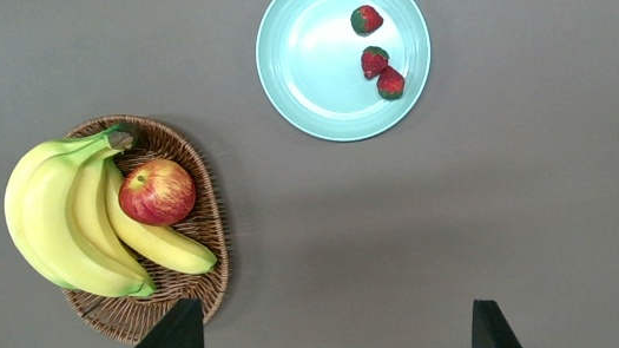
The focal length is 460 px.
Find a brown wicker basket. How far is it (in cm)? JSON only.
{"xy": [124, 320], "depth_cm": 55.5}
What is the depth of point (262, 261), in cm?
56.9
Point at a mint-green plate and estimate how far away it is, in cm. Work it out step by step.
Location: (310, 48)
Edge pixels: (256, 53), (429, 53)
Span in pixels = 429 − 256 = 173 px
Real span ≈ 19.7 cm
Distance from the camera = focal length × real span ÷ span in pixels = 460 × 19.7 ÷ 173 = 52.4 cm
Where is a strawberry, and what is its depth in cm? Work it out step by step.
Location: (366, 19)
Edge pixels: (355, 30), (376, 10)
Span in pixels = √((376 − 355)² + (30 − 10)²) = 29 px
Real span ≈ 3.3 cm
Distance from the camera = focal length × real span ÷ span in pixels = 460 × 3.3 ÷ 29 = 52.3 cm
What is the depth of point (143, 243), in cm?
51.2
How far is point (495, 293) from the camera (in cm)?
57.4
